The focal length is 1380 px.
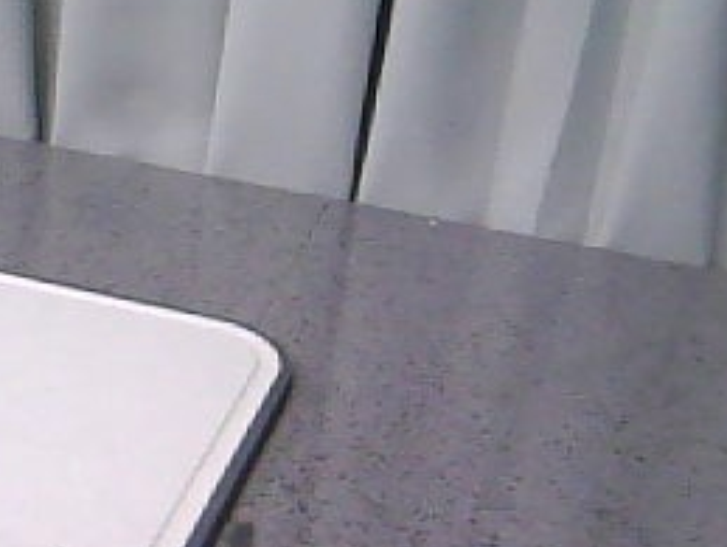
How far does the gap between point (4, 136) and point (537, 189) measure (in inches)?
12.60

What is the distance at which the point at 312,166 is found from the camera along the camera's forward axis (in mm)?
817

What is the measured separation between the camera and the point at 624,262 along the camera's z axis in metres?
0.783

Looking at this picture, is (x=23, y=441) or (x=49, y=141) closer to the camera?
(x=23, y=441)

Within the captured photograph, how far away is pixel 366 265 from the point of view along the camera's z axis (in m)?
0.727

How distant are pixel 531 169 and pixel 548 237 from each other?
0.134ft

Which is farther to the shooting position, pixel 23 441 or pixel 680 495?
pixel 680 495

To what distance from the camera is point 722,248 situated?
0.794 metres

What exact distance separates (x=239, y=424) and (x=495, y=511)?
4.01 inches

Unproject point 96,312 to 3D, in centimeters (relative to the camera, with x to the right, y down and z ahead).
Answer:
(-11.9, 1.7, 61.0)

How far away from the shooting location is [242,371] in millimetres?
577

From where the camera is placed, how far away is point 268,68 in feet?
2.615

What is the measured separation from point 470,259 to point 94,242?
0.202m

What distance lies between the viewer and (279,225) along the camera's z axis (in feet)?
2.492

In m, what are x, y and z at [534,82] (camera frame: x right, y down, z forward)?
(0.092, -0.103, 0.772)

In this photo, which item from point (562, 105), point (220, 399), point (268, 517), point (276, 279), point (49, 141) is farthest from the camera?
point (49, 141)

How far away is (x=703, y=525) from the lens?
53.4 centimetres

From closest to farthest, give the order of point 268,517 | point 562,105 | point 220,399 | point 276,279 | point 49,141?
point 268,517, point 220,399, point 276,279, point 562,105, point 49,141

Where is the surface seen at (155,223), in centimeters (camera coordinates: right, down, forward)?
(-11.1, -2.7, 73.7)

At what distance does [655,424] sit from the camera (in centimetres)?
60.7

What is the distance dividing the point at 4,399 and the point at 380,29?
359mm

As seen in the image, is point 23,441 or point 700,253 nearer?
point 23,441

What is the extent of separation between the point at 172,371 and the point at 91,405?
4.6 cm
